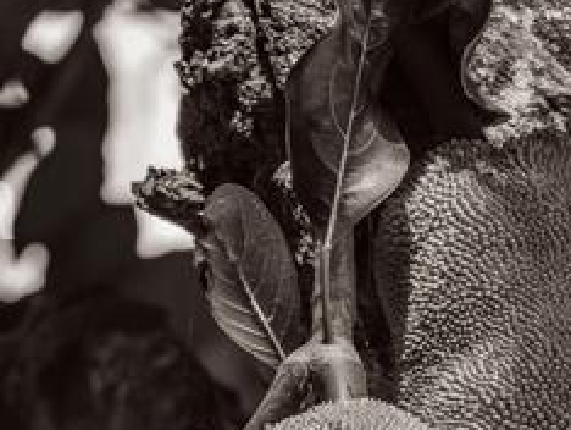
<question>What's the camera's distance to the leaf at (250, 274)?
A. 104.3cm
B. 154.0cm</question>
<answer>B.</answer>
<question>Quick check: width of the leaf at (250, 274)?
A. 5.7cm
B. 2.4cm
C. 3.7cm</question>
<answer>A.</answer>
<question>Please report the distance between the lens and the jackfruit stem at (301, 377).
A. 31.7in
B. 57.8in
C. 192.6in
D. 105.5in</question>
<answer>B.</answer>
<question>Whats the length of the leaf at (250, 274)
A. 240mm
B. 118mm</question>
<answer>B.</answer>
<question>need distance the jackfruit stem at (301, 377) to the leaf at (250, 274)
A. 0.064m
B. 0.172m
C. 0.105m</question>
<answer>C.</answer>
